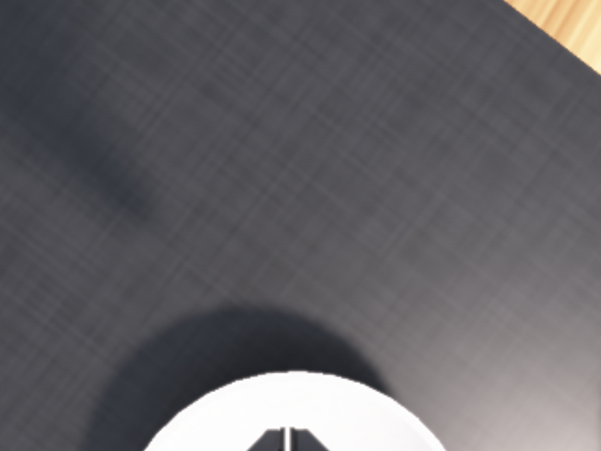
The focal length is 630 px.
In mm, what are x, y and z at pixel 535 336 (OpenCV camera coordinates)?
(86, 41, 236)

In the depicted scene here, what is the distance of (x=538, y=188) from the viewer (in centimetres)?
23.5

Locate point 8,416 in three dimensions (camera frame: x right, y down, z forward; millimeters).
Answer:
(-106, 69, 231)

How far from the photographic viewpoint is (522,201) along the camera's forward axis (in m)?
0.23

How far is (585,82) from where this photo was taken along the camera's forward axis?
9.27 inches

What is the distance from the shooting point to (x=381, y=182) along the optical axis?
234 mm

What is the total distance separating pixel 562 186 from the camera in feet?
0.77

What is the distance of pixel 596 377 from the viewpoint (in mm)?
236

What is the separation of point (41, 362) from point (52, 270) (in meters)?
0.03

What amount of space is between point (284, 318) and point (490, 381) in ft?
0.26

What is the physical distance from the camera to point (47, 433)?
0.758 feet

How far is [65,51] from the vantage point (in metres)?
0.23
